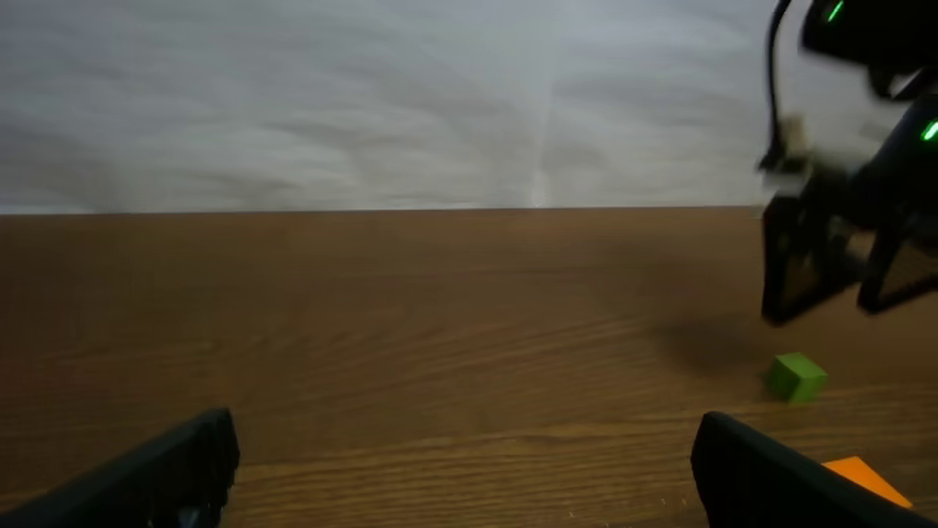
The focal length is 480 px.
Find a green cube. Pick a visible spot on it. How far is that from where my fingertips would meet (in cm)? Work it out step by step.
Where the fingertips would meet: at (459, 441), depth ≈ 9.6 cm
Green cube: at (795, 377), depth ≈ 36.5 cm
Ahead = object depth - fingertip depth = 36.5 - 9.6 = 26.9 cm
Right of the fingertips ≈ 26.0 cm
Down from the fingertips ≈ 5.1 cm
Total distance = √(ahead² + right² + down²) = √(26.9² + 26.0² + 5.1²) = 37.8 cm
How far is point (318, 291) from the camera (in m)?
0.462
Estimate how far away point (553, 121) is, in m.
0.630
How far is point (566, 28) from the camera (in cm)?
57.3
